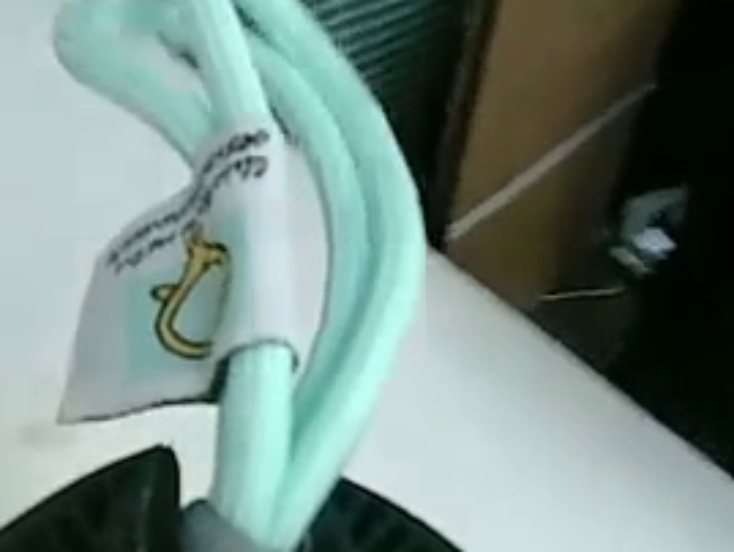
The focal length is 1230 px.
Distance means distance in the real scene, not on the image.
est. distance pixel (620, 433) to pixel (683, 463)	30 millimeters
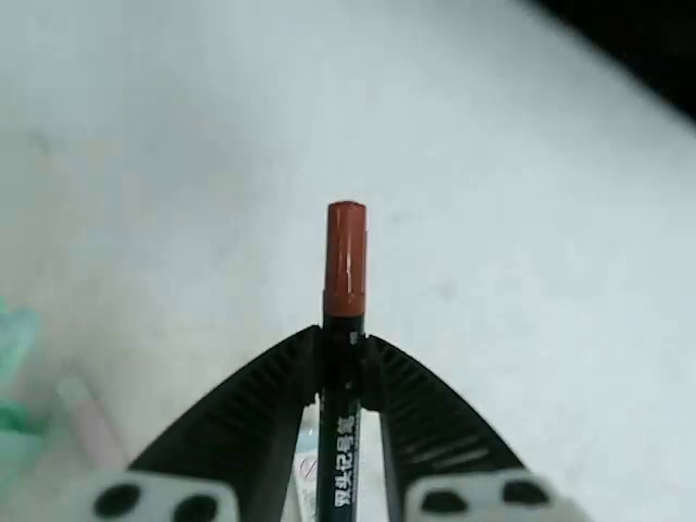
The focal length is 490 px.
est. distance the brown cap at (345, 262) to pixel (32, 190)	207 millimeters
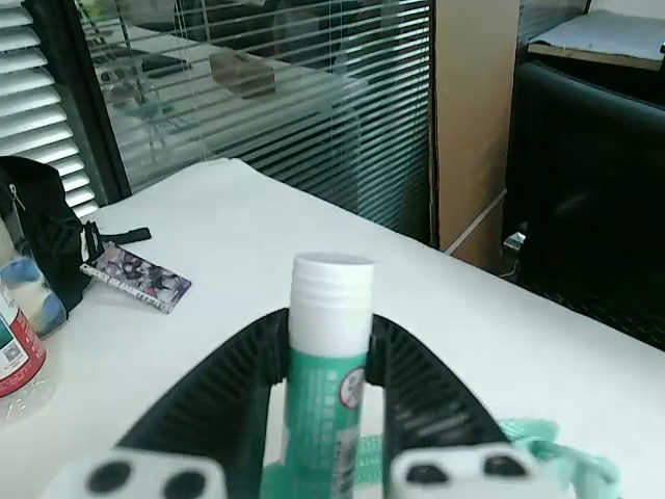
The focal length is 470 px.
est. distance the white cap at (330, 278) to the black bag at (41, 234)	418 millimeters
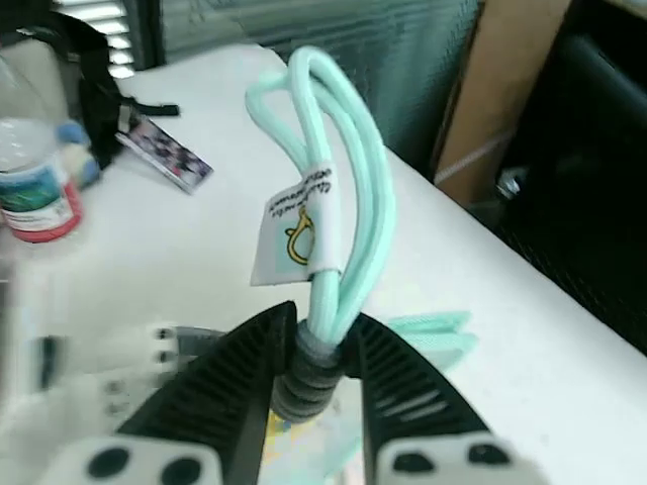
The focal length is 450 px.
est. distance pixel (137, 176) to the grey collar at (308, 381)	491 millimeters
